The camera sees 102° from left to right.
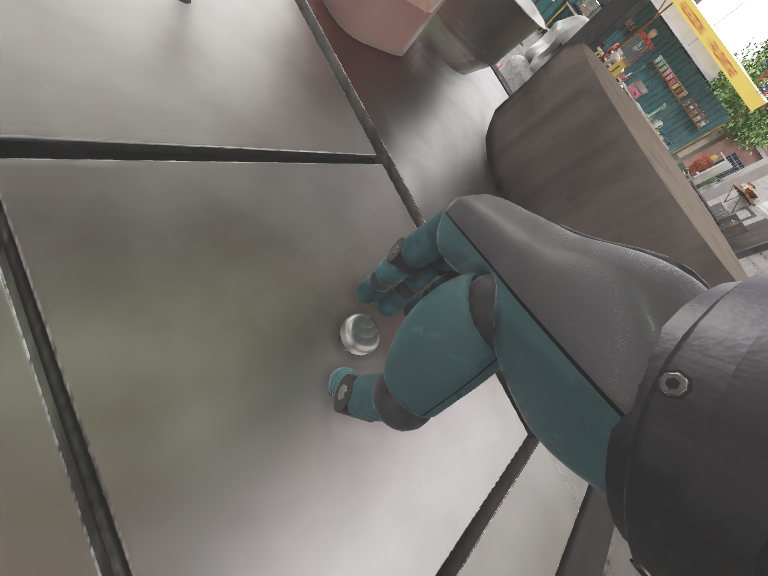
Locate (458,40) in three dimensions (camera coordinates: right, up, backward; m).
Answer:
(0.105, 0.348, -0.437)

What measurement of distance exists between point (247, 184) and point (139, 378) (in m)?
0.125

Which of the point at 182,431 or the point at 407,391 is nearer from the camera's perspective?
the point at 407,391

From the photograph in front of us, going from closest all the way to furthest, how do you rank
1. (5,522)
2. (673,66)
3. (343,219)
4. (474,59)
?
(5,522) < (343,219) < (474,59) < (673,66)

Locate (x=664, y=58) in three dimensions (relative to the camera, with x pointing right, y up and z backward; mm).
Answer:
(7123, 5828, -7906)

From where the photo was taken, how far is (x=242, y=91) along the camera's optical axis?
0.744ft

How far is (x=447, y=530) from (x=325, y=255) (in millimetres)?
184

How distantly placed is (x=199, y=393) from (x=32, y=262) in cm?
8.4

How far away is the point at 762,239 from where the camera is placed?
8.523 feet

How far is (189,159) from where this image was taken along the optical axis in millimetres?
203

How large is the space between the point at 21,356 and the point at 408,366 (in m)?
0.135

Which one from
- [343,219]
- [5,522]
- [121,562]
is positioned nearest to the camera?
[5,522]

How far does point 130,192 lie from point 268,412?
0.130 meters

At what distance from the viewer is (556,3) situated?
8370 millimetres

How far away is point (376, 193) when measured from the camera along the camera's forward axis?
26.9 centimetres

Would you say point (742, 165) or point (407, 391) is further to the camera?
point (742, 165)

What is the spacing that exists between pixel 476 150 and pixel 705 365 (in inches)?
16.88

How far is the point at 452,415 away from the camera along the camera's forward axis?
0.219 meters

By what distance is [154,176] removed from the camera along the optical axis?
167 mm

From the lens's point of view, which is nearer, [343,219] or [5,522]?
[5,522]

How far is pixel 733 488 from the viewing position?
1.27 inches

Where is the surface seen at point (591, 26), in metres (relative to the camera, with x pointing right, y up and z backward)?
(0.338, 0.426, -0.508)

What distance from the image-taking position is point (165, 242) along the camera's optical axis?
0.157 m
